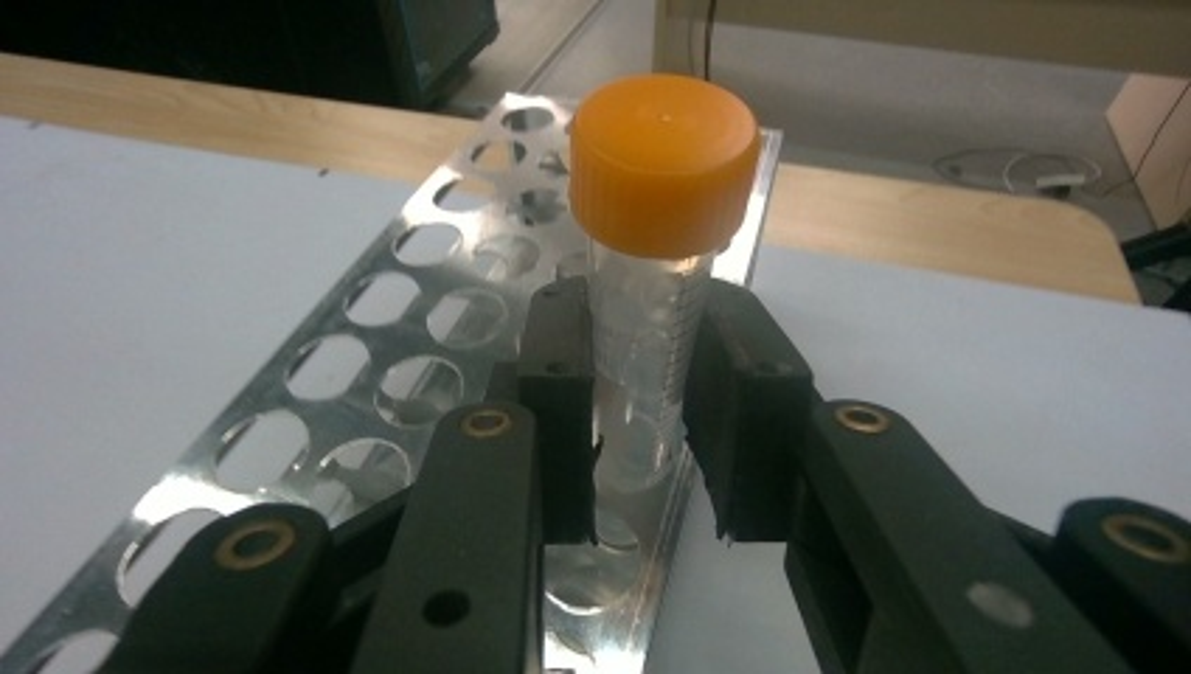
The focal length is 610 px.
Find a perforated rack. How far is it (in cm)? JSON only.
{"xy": [386, 358], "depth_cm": 14.4}
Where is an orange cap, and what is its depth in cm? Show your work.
Position in the image: (664, 133)
Opposite edges: (571, 167), (754, 167)
Apparent size = 754 - 571 = 183 px
True size ≈ 1.9 cm
Distance = focal length × true size / apparent size = 610 × 1.9 / 183 = 6.3 cm
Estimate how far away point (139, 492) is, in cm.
20.2
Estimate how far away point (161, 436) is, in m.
0.22
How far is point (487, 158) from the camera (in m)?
0.21
